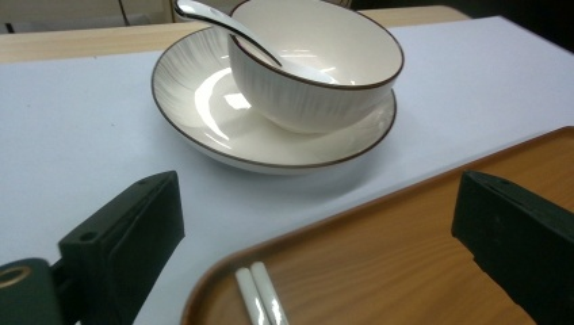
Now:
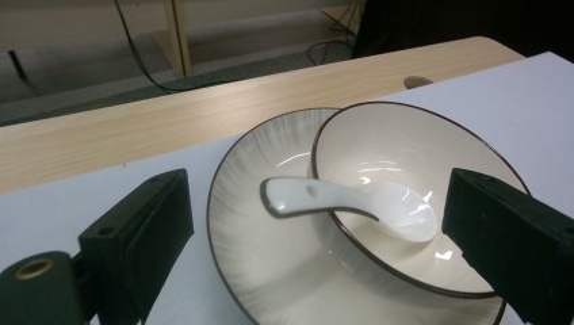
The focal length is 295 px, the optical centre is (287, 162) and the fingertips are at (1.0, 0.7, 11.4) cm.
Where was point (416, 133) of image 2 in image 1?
[325, 23]
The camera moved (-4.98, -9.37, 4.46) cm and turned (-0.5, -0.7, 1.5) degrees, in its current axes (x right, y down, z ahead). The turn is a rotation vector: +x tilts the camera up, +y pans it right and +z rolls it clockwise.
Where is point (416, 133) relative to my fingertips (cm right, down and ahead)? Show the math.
Same point in image 1: (325, 23)
Lens distortion: small
Without the rotation = (325, 23) rotated by (0.5, 0.7, -1.5) degrees = (325, 19)
Shift in y = 19 - 133 = -114 px
Pixels from centre = 19 - 162 = -143 px
Depth = (focal length * move down - pixels from centre * move ahead) / shift = (295 * (-9.37) - (-143) * 4.46) / (-114) = (-2764.15 - (-637.78)) / (-114) = -2126.37 / (-114) = 18.7 cm
Right of the camera = (x - centre x) * depth / focal length = (416 - 287) * 18.7 / 295 = 8.2 cm
Down from the camera = (y - centre y) * depth / focal length = (133 - 162) * 18.7 / 295 = -1.8 cm
From the fingertips = (right, down, depth) - fingertips = (8.2, -1.8, 18.7) - (1.0, 0.7, 11.4) = (7.2, -2.5, 7.3) cm
Between the fingers? no
